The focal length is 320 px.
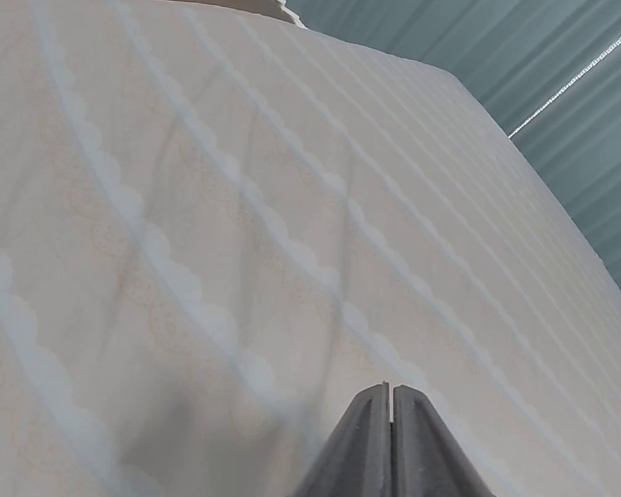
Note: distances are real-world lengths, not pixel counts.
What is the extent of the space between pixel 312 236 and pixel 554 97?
4.441 ft

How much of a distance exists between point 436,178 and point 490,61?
1152 mm

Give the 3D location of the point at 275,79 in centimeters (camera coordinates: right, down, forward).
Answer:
(-4.4, -17.9, 32.2)

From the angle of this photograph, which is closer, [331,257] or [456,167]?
[331,257]

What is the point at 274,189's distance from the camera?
0.776ft

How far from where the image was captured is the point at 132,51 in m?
0.233

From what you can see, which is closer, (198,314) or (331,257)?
(198,314)

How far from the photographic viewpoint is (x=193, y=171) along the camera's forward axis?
209 millimetres

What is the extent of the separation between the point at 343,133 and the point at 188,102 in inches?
6.37

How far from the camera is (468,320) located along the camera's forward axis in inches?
10.47

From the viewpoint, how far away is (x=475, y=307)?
0.925 feet

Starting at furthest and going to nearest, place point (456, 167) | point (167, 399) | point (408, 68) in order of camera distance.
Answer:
point (408, 68)
point (456, 167)
point (167, 399)

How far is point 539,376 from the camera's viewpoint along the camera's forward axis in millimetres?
276

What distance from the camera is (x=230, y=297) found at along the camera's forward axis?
17.6cm

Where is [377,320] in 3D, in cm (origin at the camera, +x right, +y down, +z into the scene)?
(4.5, 5.1, 21.6)

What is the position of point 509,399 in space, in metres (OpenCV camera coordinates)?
(0.171, 0.141, 0.235)

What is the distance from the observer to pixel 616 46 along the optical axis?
71.8cm

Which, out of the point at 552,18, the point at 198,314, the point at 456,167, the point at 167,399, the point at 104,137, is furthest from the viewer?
the point at 552,18

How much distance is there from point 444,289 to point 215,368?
0.681 ft

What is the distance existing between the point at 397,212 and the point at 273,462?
0.238 m

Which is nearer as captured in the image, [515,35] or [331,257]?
[331,257]

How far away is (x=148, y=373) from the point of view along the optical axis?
0.447 feet

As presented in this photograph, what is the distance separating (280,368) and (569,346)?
16.76 inches
